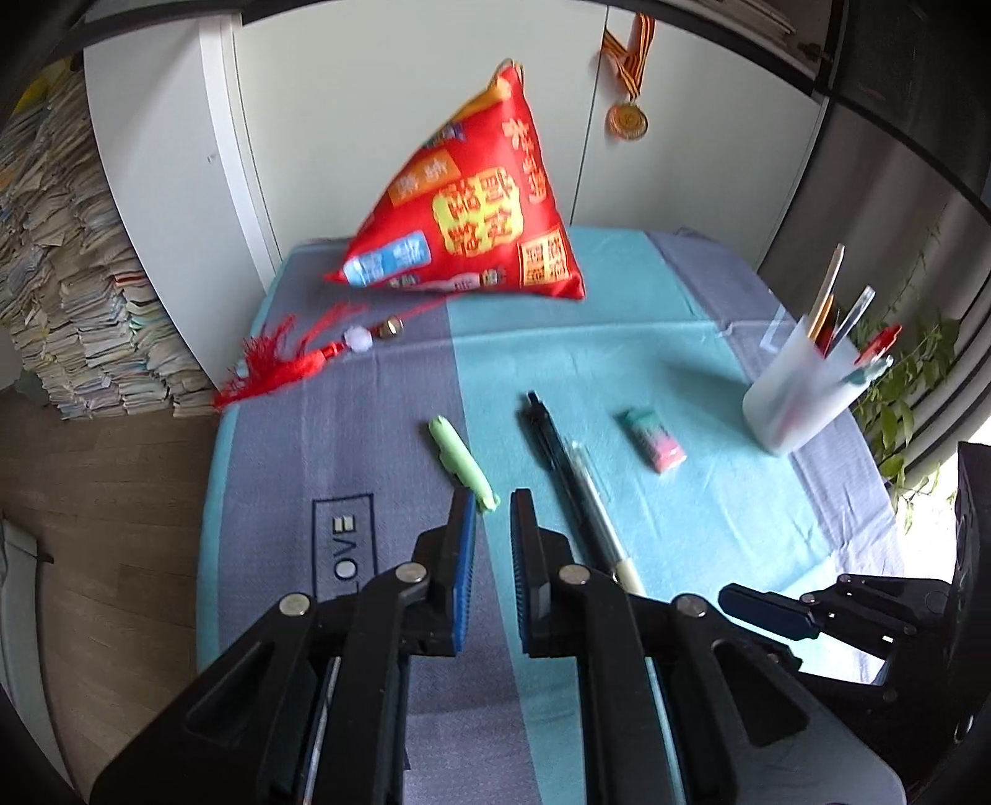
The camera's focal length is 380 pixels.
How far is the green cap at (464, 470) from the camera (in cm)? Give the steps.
Physical span ≈ 6.7 cm
Edge pixels: (430, 419), (491, 511)
Span in the image = √((491 − 430)² + (511 − 419)²) = 110 px
Distance = focal length × physical span / span in the image = 380 × 6.7 / 110 = 23.1 cm
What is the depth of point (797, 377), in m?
0.20
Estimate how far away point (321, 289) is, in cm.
31.5
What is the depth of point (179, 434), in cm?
77.3
